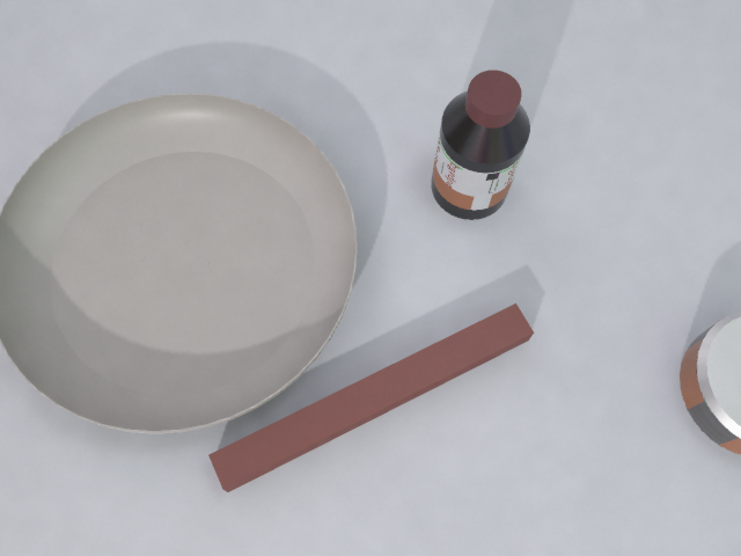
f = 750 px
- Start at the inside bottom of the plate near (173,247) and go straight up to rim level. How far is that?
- around 0.029 metres
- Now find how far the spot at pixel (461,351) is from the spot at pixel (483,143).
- around 0.125 metres
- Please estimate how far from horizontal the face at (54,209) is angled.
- around 29°
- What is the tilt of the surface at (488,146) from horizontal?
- around 57°
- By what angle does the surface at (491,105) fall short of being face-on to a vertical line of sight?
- around 0°
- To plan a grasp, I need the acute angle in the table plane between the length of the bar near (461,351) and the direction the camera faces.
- around 62°
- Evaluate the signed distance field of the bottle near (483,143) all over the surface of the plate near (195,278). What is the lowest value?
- around 0.060 metres
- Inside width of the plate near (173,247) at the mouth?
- around 0.226 metres
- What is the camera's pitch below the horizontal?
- around 68°
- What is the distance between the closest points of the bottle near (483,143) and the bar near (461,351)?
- around 0.069 metres
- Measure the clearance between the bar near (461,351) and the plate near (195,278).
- around 0.012 metres
